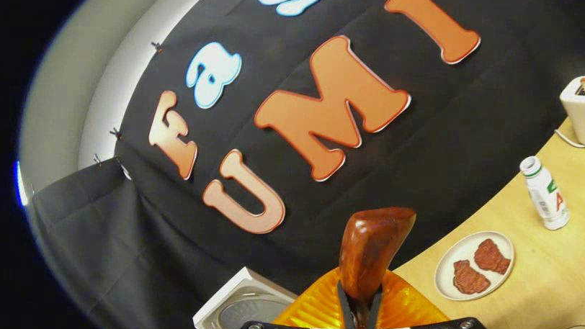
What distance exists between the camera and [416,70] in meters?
0.490

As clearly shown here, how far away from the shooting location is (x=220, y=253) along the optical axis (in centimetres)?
90.1

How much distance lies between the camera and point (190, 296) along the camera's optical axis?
2.297 feet

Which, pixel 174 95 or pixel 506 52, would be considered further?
pixel 174 95

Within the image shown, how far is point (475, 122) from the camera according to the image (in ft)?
1.546

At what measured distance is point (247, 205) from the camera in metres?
0.786

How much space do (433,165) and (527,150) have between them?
343mm

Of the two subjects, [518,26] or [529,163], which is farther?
[518,26]

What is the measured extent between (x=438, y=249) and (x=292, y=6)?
0.932m

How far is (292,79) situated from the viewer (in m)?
0.603

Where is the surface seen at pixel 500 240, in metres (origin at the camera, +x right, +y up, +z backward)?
(0.441, -0.203, -0.324)

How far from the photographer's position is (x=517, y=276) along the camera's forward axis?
0.222 m

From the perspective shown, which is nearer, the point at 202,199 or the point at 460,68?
the point at 460,68

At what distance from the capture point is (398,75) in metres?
0.511

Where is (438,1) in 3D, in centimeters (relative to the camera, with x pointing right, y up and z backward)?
(36.2, 54.2, -39.3)

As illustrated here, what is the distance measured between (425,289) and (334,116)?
0.584 meters

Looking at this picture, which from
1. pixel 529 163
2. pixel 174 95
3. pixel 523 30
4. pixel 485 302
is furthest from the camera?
pixel 174 95

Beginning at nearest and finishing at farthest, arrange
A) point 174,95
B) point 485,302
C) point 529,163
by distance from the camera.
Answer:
point 529,163
point 485,302
point 174,95

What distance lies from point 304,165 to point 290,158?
46 millimetres

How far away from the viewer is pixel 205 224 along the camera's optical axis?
35.05 inches

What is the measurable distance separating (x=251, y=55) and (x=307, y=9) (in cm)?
22.7

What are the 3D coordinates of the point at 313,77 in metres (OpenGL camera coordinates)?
(0.044, 0.267, -0.583)

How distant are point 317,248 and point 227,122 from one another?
569 millimetres
